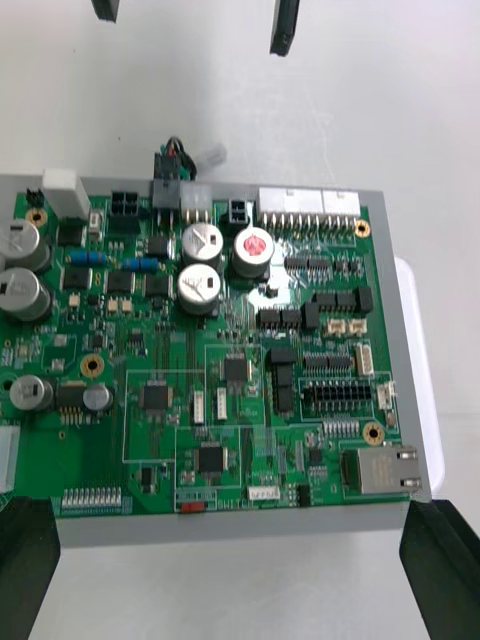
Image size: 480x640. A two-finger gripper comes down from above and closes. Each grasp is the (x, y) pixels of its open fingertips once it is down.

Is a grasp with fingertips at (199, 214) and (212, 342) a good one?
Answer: Yes

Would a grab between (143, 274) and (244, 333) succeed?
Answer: Yes

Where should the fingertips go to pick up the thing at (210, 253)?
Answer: [[200, 209], [208, 349]]

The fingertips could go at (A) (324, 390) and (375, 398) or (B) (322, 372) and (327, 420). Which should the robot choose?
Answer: B

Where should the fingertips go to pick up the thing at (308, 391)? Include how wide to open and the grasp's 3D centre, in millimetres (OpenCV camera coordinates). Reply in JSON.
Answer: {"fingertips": [[332, 365], [337, 426]], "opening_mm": 26, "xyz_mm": [43, 32, 167]}

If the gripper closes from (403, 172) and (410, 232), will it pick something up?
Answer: No

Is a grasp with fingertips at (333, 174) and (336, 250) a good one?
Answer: Yes

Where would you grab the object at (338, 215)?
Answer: [[303, 175], [308, 251]]

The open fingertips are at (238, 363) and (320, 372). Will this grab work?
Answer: No

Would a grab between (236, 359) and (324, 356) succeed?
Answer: Yes

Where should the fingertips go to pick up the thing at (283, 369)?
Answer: [[242, 365], [319, 359]]

